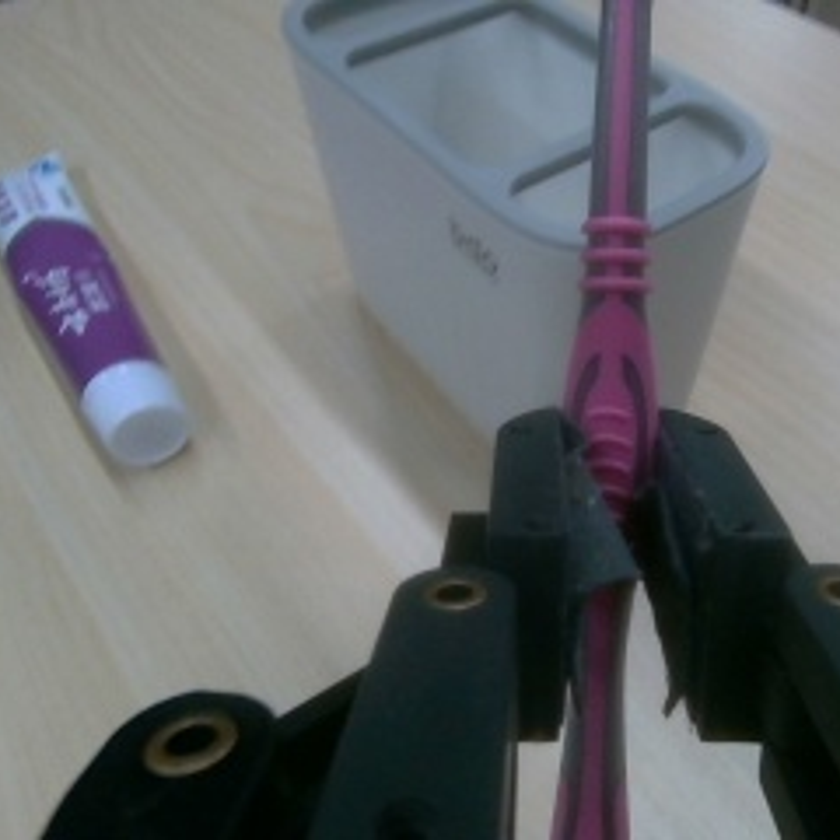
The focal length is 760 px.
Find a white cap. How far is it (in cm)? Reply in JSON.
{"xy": [134, 411], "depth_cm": 24.5}
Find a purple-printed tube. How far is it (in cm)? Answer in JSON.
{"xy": [54, 253], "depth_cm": 30.0}
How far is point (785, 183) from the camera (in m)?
0.371
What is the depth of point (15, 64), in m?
0.418
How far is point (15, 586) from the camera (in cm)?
23.9
